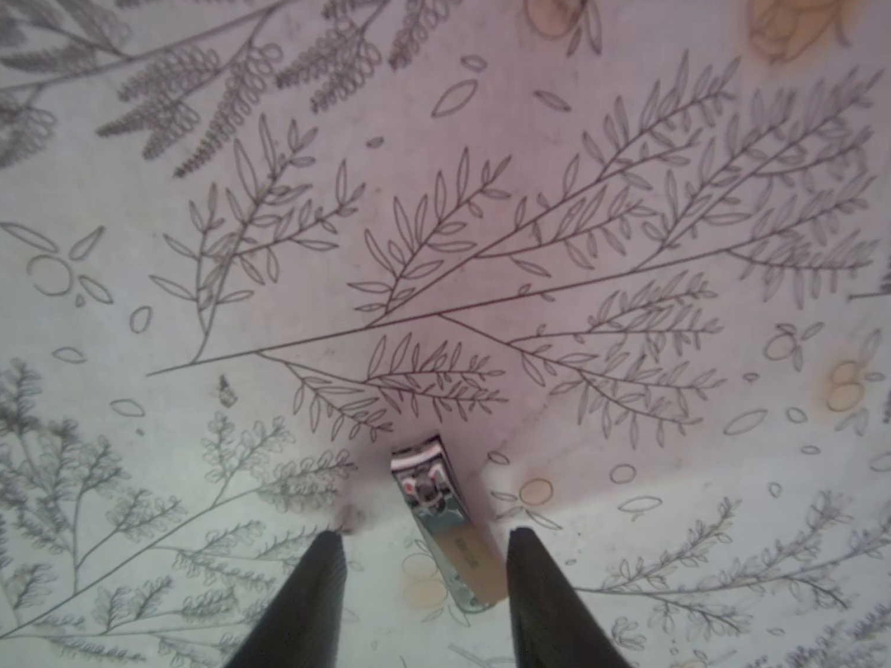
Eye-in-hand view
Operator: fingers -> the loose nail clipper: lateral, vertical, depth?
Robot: right by 0.5 cm; up by 0.3 cm; forward by 0.5 cm
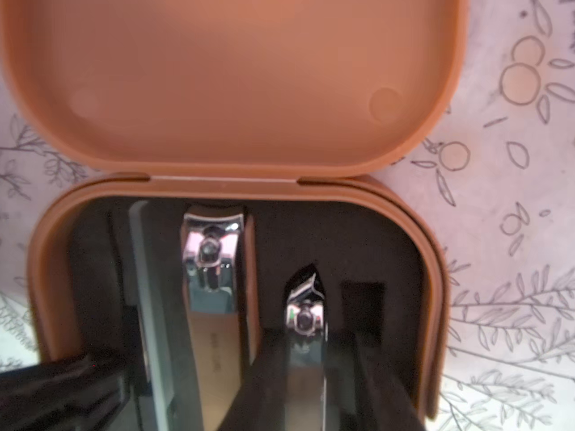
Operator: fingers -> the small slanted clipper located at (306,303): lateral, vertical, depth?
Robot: left by 0.4 cm; up by 1.9 cm; forward by 0.1 cm
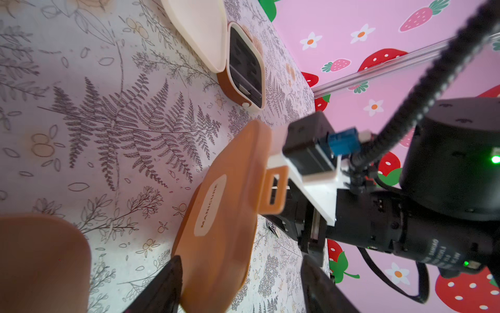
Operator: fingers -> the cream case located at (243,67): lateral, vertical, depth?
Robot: left by 0.0 cm; up by 8.8 cm; forward by 23.9 cm
